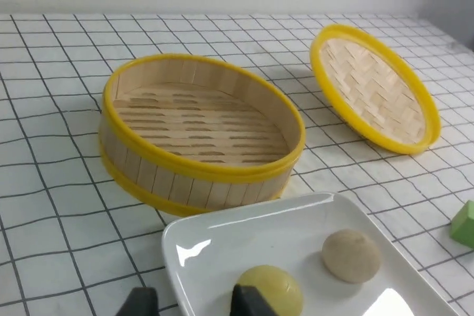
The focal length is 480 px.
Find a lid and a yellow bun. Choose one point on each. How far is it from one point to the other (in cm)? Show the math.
Lid: at (377, 95), depth ≈ 74.0 cm
Yellow bun: at (270, 278), depth ≈ 38.9 cm
Offset in the image plane ≈ 32.4 cm
Depth offset = 74.0 - 38.9 = 35.1 cm
Distance = √(offset in the image plane² + depth offset²) = √(32.4² + 35.1²) = 47.8 cm
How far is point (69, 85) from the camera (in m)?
0.62
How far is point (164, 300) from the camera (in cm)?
39.9
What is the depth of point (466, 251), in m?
0.54
